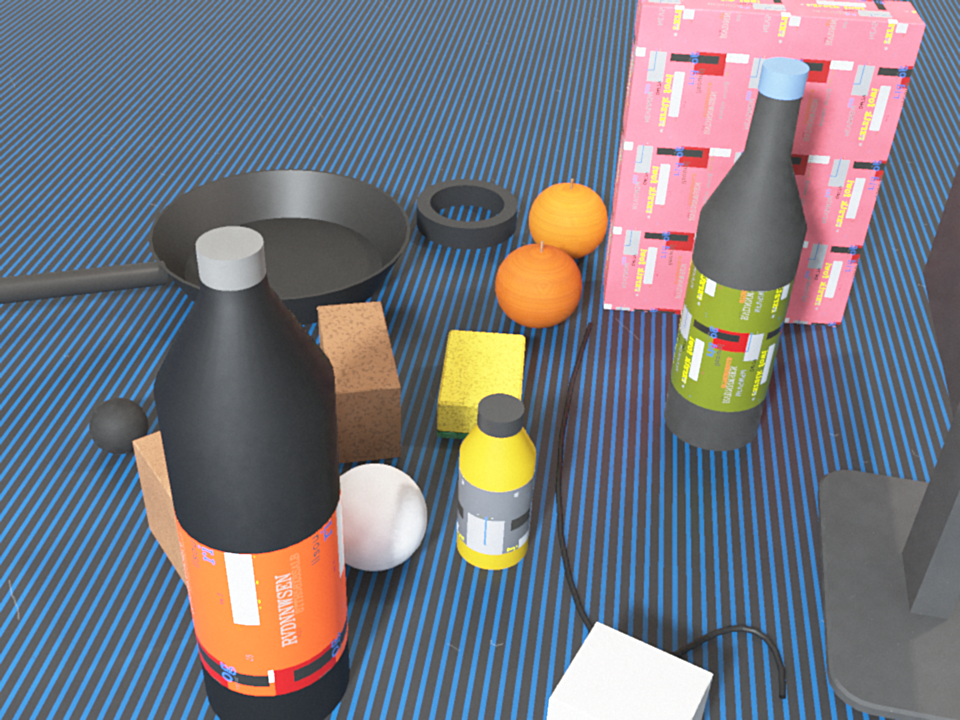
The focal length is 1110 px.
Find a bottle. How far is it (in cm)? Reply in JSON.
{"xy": [256, 491], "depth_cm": 53.4}
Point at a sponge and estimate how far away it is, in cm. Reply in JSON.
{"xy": [476, 377], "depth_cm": 87.7}
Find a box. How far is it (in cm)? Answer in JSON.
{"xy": [362, 381], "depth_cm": 81.4}
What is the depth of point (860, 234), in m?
0.959
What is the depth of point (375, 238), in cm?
109.4
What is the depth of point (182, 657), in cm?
69.5
